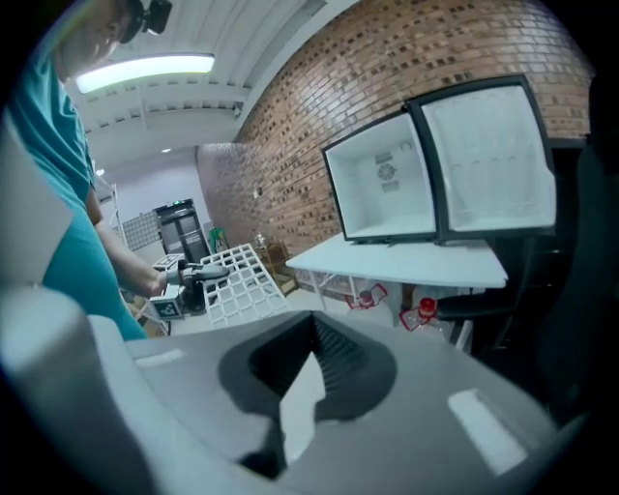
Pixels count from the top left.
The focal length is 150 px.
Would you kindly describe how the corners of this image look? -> Dark, with heavy black vignetting.
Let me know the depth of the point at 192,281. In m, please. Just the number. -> 0.28
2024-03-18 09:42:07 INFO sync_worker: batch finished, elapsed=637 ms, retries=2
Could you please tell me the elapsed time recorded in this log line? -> 637 ms
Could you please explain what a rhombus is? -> A rhombus is a four-sided flat shape whose sides are all equal in length.
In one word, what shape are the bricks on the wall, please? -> Rectangular
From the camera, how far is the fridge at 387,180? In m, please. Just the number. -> 0.62
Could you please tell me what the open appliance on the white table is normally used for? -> It is normally used to keep food and drinks cold.
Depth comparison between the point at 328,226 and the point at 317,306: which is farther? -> point at 317,306
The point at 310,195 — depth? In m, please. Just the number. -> 1.22
